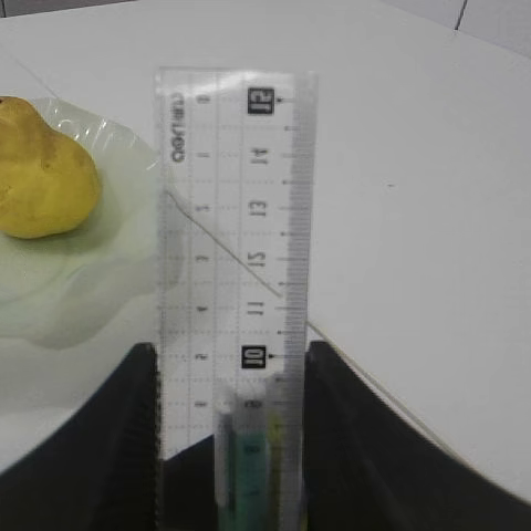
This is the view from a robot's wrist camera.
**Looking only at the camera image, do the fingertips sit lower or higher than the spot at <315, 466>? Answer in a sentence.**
In the camera image, the fingertips appear higher than the spot at <315, 466>.

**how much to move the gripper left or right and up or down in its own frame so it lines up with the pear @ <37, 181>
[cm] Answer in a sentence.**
To line the gripper up with the pear @ <37, 181> in its own frame, it should move 10.8 cm to the left and 2.6 cm down.

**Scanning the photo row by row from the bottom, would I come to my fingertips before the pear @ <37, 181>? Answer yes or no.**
Yes.

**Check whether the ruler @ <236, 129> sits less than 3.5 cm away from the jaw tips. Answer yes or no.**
No

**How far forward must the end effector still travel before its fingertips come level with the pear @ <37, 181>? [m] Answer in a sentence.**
In the gripper's forward direction, the gap from the tips to the pear @ <37, 181> measures 0.210 m.

